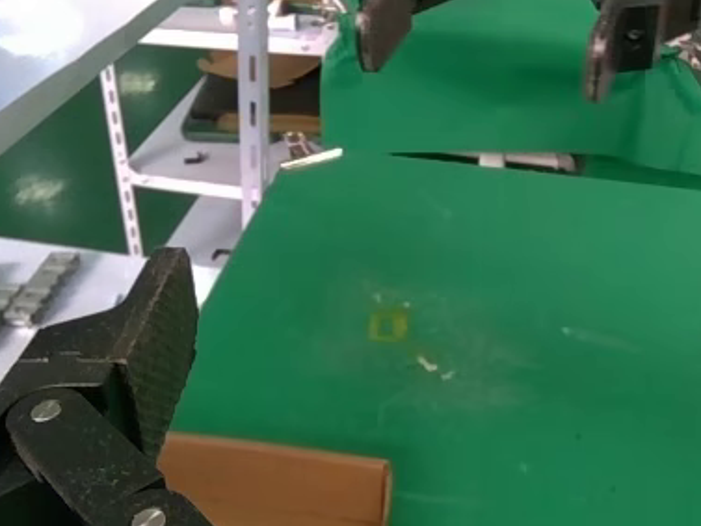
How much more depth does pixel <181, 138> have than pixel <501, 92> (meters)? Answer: ~0.41 m
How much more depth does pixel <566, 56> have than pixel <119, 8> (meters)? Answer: ~0.98 m
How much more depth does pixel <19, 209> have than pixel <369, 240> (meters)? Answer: ~1.30 m
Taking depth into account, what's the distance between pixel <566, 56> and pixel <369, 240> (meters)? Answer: ~0.87 m
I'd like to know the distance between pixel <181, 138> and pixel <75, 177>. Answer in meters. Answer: ~0.51 m
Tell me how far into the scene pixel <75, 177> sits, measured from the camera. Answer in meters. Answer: ~2.26 m
